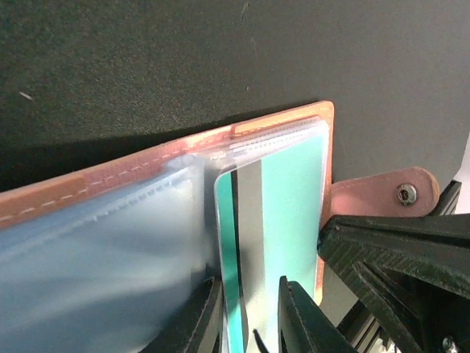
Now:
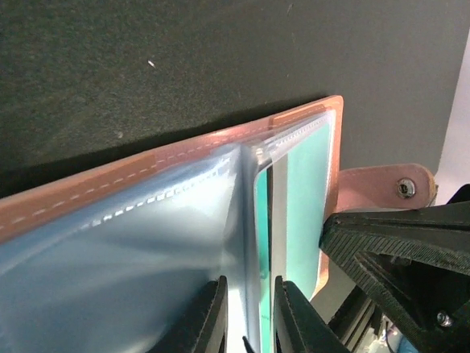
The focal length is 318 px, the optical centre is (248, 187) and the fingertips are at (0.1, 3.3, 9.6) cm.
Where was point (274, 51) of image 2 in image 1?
[226, 61]
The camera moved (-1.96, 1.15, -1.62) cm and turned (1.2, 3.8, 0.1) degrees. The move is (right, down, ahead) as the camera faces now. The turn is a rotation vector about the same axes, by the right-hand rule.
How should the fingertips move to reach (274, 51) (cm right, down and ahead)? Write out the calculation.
In image 1: (226, 61)
Lens distortion: small
Without the rotation = (226, 61) rotated by (-1.2, -3.8, -0.1) degrees = (205, 68)
Parallax in x = 205 - 274 = -69 px
Pixels from centre = 205 - 248 = -43 px
Depth = (focal length * move right - pixels from centre * move ahead) / parallax = (318 * (-1.96) - (-43) * (-1.62)) / (-69) = (-623.28 - 69.66) / (-69) = -692.94 / (-69) = 10.0 cm
Right of the camera = (x - centre x) * depth / focal length = (274 - 248) * 10.0 / 318 = 0.8 cm
Down from the camera = (y - centre y) * depth / focal length = (51 - 187) * 10.0 / 318 = -4.3 cm
Offset = (right, down, depth) - fingertips = (0.8, -4.3, 10.0) - (0.1, 3.3, 9.6) = (0.7, -7.6, 0.4) cm
Between the fingers? no
